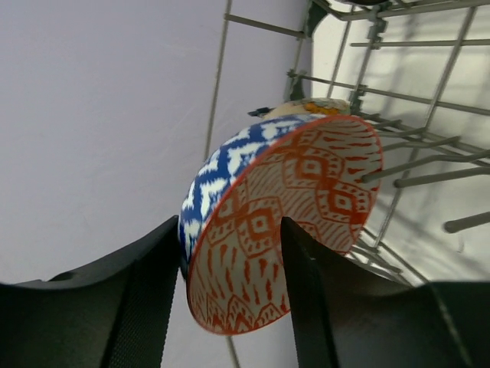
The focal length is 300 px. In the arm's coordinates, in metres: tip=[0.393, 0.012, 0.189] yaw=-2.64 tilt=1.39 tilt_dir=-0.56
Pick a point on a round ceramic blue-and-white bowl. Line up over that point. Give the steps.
Round ceramic blue-and-white bowl: at (306, 176)
Where the gripper would land: (460, 226)
Gap right in the image ≈ -0.002 m
Gap up in the image ≈ 0.026 m
Image right, in the arm's axes = (cos(yaw), sin(yaw)) = (cos(-2.64), sin(-2.64)) = (-0.877, -0.481)
Image up, in the arm's axes = (-sin(yaw), cos(yaw)) = (0.481, -0.877)
Move = gap right × image right + gap up × image up = -0.002 × (-0.877, -0.481) + 0.026 × (0.481, -0.877) = (0.014, -0.022) m
Goal = tip + move = (0.393, 0.012) + (0.014, -0.022) = (0.407, -0.010) m
Distance to move = √(0.014² + (-0.022)²) = 0.026 m
Lined up already (within 0.02 m)? 0.026 ≥ 0.02, so no
